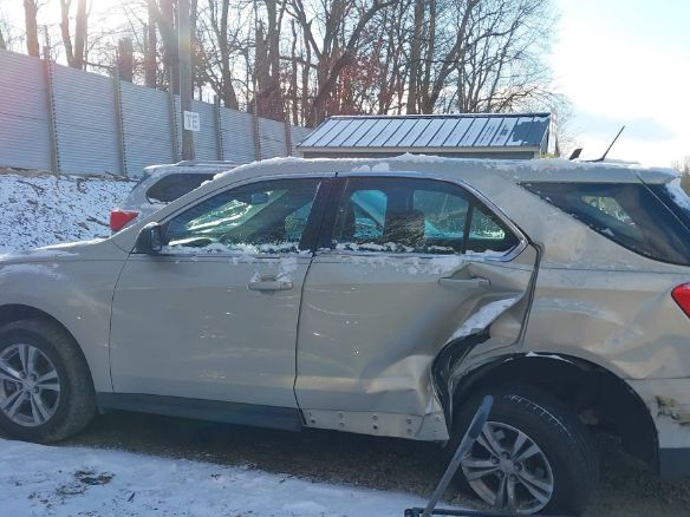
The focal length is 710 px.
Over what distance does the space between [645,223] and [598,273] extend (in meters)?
0.32

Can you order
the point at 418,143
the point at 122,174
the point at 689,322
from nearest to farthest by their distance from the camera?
the point at 689,322 < the point at 418,143 < the point at 122,174

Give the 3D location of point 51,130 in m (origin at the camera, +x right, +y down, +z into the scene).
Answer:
(-6.07, -2.64, 14.92)

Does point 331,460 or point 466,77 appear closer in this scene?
point 331,460

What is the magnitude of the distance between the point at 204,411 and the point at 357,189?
57.9 inches

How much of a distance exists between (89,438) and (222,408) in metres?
1.16

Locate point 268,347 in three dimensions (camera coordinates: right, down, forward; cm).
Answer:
(-40, 47, 370)

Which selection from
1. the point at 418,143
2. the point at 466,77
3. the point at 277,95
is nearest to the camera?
the point at 418,143

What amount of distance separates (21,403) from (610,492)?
11.3 feet

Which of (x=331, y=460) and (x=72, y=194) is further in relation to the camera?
(x=72, y=194)

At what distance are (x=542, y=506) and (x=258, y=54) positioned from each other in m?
31.5

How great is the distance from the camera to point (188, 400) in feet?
12.8

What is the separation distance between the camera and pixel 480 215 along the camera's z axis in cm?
349

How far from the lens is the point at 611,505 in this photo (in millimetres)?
3606

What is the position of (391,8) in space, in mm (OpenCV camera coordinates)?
(2049, -10901, 31563)

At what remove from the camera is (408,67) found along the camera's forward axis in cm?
3368

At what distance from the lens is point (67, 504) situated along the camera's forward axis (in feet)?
11.3

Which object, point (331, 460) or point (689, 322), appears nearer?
point (689, 322)

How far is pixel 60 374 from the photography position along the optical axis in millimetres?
4143

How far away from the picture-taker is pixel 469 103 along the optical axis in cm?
4124

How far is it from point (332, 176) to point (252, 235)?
0.55 m

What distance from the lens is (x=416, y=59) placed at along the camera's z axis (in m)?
32.7

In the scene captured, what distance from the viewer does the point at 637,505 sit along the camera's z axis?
3625 mm
